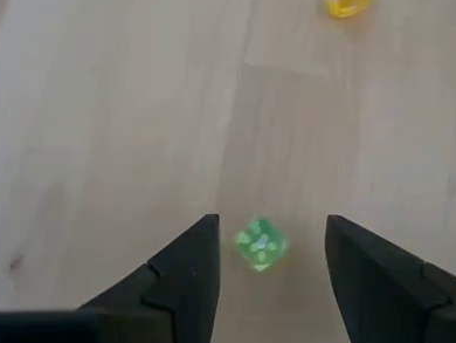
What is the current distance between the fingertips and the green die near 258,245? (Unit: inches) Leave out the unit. 0.7
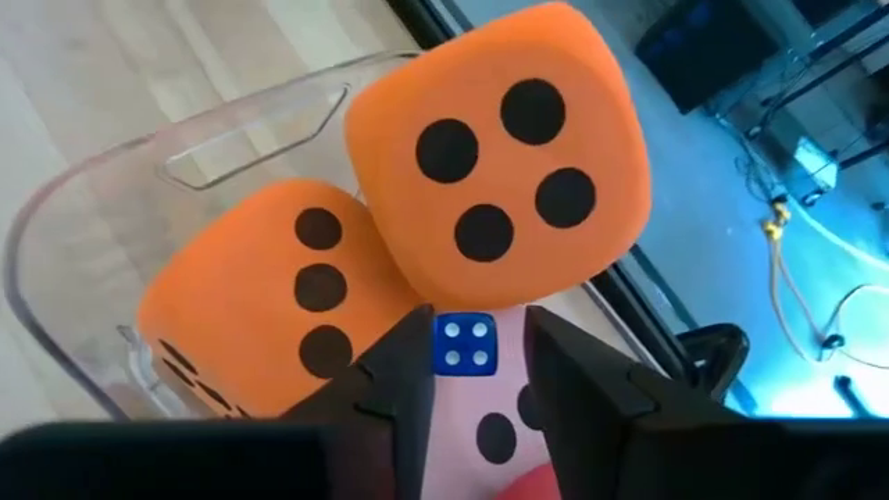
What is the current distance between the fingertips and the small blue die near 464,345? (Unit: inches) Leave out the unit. 0.4
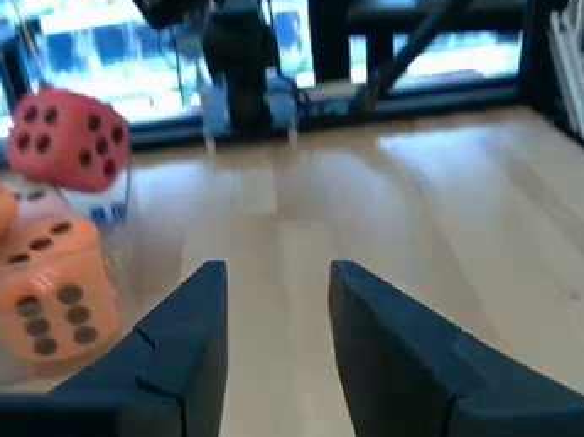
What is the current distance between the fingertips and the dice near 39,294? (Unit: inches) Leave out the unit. 12.0
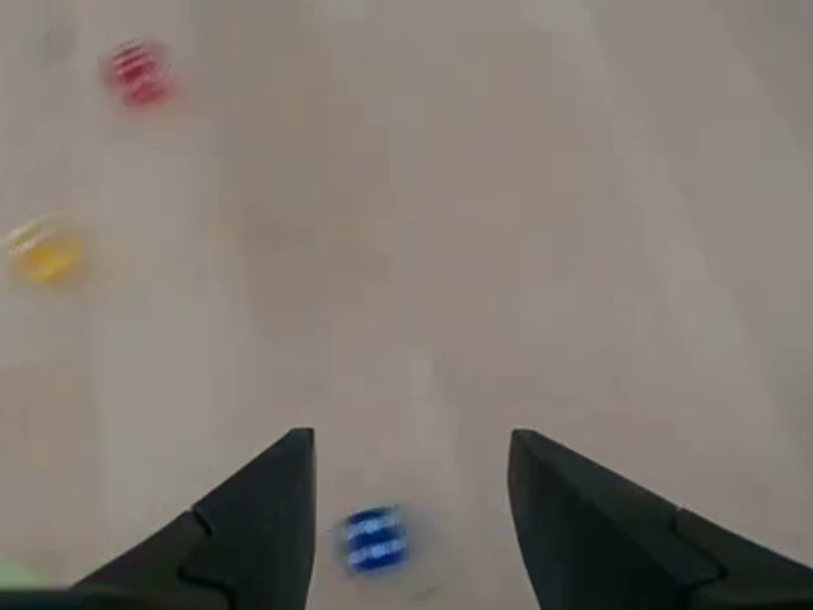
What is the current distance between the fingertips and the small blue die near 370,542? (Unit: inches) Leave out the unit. 2.3
